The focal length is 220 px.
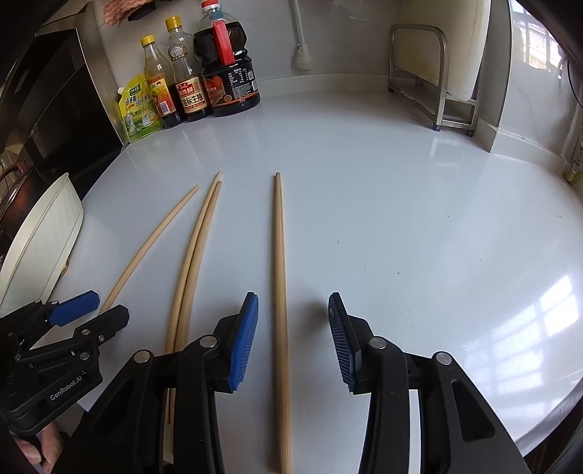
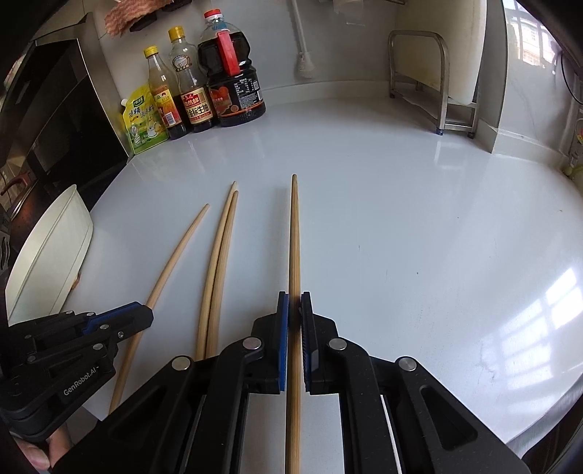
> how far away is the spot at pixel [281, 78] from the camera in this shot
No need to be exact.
Around 0.39 m.
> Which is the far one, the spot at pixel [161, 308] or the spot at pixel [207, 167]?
The spot at pixel [207, 167].
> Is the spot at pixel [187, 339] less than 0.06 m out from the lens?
Nope.
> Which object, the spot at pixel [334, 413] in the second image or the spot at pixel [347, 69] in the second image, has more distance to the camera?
The spot at pixel [347, 69] in the second image.
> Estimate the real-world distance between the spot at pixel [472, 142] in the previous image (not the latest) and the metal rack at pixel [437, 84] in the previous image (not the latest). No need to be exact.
Around 0.10 m.
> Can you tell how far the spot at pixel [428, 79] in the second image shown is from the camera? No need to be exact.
Around 0.23 m.
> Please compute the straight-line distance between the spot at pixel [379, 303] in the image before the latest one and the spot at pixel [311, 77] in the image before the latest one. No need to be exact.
Around 0.47 m.
